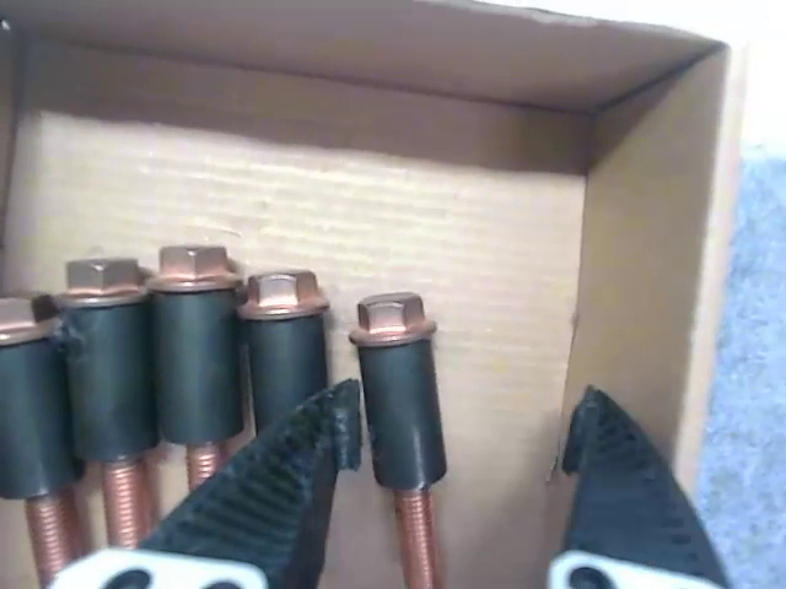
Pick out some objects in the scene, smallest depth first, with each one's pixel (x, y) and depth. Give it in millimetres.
1. copper bolt with black sleeve: [106, 302]; 117 mm
2. copper bolt with black sleeve: [194, 287]; 118 mm
3. copper bolt with black sleeve: [283, 313]; 119 mm
4. copper bolt with black sleeve: [39, 466]; 121 mm
5. copper bolt with black sleeve: [392, 338]; 121 mm
6. cardboard box: [556, 193]; 145 mm

